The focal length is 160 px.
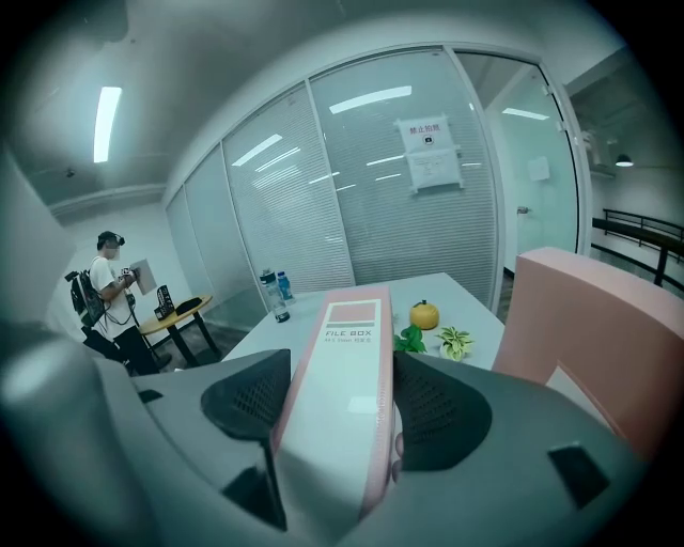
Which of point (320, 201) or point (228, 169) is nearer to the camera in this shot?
point (320, 201)

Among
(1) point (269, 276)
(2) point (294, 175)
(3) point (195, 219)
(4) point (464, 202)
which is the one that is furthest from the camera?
(3) point (195, 219)

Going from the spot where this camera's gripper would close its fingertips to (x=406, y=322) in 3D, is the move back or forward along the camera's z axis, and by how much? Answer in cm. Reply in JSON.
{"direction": "forward", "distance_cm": 42.4}

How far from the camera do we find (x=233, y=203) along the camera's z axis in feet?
4.62

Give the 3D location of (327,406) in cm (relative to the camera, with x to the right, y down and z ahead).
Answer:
(-0.6, 6.5, 6.4)

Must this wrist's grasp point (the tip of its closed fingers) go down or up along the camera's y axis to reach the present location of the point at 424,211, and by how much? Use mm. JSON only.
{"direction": "up", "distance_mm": 456}

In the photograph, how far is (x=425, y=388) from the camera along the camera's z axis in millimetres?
58

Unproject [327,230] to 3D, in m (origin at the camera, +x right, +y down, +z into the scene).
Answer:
(-0.095, -0.320, 1.205)

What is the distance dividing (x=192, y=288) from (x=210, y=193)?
1.98 metres

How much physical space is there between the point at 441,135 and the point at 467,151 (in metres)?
0.20

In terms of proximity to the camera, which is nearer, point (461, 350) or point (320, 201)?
point (461, 350)

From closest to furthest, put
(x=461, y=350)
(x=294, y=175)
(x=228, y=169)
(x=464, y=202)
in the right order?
(x=461, y=350), (x=464, y=202), (x=294, y=175), (x=228, y=169)

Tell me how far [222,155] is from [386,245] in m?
1.88

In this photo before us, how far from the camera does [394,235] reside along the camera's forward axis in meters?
1.07

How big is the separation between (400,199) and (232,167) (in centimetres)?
161.6

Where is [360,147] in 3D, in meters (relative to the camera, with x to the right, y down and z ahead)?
(0.140, -0.837, 0.923)

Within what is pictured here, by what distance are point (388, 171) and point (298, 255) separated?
0.96m

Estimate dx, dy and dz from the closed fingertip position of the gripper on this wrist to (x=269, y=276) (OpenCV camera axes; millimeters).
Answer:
(-303, -35, 574)

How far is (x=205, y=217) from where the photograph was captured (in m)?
1.64

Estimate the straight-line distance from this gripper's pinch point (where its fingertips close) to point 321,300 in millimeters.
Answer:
776

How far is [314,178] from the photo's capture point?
1092 mm

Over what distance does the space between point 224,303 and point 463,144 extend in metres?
3.15

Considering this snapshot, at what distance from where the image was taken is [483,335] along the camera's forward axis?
0.36 meters

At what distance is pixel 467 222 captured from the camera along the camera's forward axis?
2.897 ft

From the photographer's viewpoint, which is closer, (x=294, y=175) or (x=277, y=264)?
(x=294, y=175)

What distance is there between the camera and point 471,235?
900 mm

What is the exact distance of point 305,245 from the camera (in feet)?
4.30
